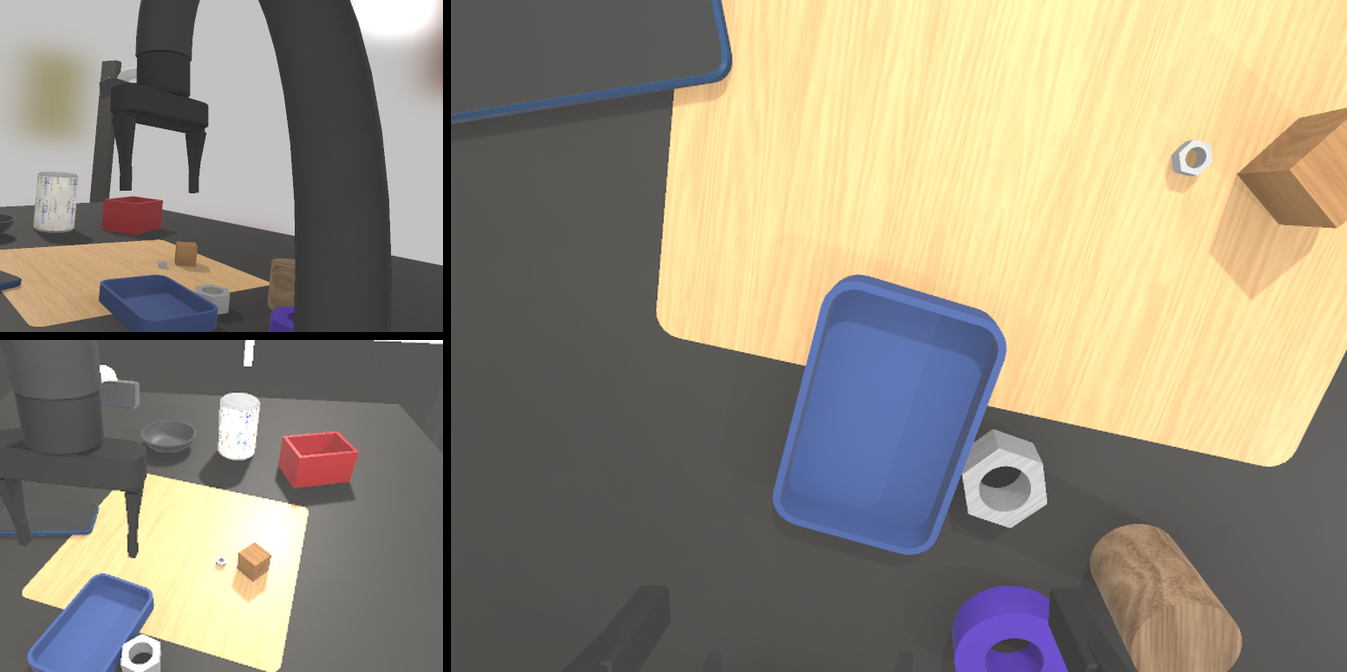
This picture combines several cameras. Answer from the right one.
how far past the block near [1303, 171] is the nut near [1011, 496], depth-wise
(in inches) 2.6 inches
Let me know the depth of the phone near [580, 51]. (in inches) 7.8 inches
At what distance from the camera does the tray near [887, 413] appear in inches? 9.6 inches
From where this photo was taken, how far away is the cylinder near [1161, 603] in inches? 8.3 inches
How long would a straight line from the tray near [887, 413] to the surface at [1317, 37] be in inches? 9.5 inches
